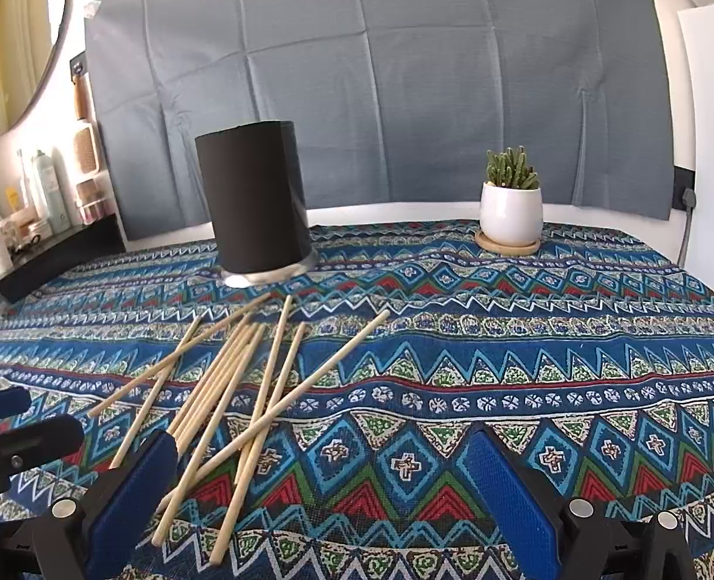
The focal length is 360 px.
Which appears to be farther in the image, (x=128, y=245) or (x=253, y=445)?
(x=128, y=245)

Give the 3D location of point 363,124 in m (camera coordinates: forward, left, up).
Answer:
(0.561, -0.017, 0.276)

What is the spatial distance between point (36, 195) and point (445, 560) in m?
1.032

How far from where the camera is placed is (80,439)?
11.7cm

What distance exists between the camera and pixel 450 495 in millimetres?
137

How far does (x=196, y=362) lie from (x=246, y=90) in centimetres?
51.2

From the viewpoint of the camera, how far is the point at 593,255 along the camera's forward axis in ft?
1.262

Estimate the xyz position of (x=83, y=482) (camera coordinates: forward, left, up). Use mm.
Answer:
(139, 152, -105)

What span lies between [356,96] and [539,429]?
54.9 centimetres

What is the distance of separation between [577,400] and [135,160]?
2.667 ft

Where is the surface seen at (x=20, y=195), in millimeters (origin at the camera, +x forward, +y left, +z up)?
(620, 867, 289)

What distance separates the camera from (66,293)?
17.29 inches

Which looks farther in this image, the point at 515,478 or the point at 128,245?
the point at 128,245

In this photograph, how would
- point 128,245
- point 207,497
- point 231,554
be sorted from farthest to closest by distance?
1. point 128,245
2. point 207,497
3. point 231,554

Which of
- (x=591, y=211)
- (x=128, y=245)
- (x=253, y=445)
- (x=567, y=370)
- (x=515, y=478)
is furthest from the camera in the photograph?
(x=128, y=245)

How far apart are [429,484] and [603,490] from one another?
0.293 feet

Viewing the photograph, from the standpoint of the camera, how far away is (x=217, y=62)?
52.7 cm

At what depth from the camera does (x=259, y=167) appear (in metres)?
0.325

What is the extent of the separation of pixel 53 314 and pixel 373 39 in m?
0.640

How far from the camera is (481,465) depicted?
0.098 metres

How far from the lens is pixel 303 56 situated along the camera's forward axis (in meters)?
0.515

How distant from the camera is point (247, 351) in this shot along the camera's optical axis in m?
0.247

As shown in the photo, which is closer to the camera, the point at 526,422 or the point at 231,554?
the point at 231,554
